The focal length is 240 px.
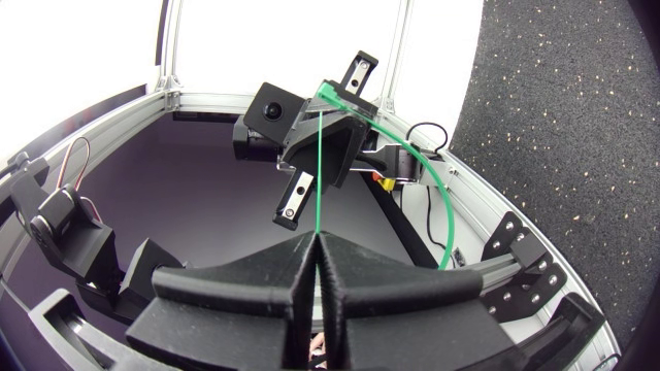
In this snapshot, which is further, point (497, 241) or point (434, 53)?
point (434, 53)

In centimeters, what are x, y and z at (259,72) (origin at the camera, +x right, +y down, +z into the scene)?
(-19.7, -32.8, 69.2)

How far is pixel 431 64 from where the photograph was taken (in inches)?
21.07

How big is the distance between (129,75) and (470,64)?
83.8cm

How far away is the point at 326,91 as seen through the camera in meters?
0.10

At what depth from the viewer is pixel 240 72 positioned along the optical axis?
68.0 centimetres

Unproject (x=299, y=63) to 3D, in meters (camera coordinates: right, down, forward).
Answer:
(-0.067, -0.358, 0.699)

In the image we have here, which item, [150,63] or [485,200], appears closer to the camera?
[485,200]

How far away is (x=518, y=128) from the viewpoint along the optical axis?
283 millimetres

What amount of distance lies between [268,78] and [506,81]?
666 mm

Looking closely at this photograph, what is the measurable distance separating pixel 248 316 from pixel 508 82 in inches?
18.57

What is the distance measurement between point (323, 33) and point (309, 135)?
679 millimetres

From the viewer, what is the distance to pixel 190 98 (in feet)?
2.09

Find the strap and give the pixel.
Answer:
[319,196]

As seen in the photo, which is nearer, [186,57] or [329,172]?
[329,172]

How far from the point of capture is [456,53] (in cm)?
43.4

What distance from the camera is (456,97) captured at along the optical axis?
0.45 meters

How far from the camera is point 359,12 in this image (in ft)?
2.09
